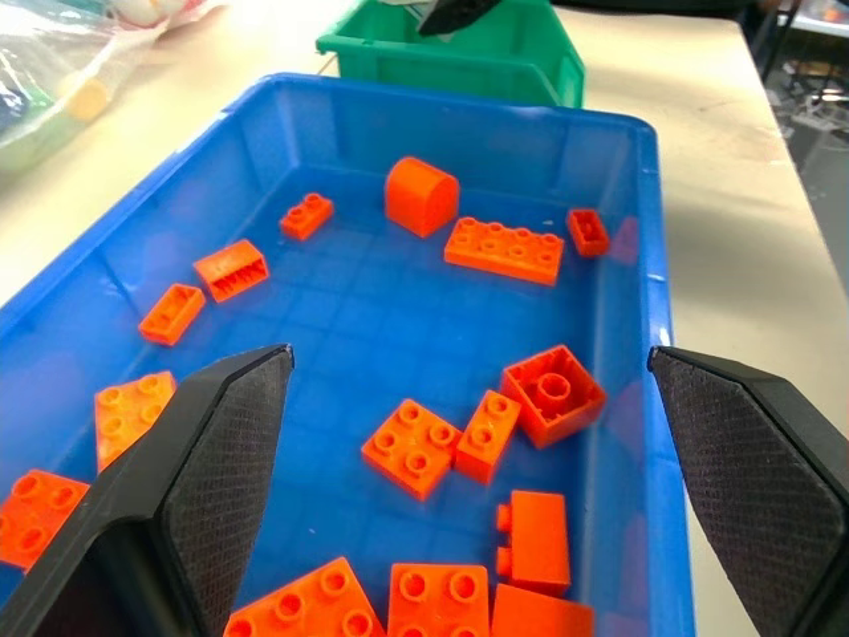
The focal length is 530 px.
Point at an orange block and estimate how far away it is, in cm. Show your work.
Location: (525, 255)
Edges: (450, 237), (559, 261)
Apparent span = √((559 − 450)² + (261 − 237)²) = 112 px
Real span ≈ 5.8 cm
Depth = focal length × real span / apparent span = 530 × 5.8 / 112 = 27.4 cm
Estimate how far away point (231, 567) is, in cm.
7.1
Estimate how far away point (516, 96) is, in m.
0.310
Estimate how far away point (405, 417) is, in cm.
20.9
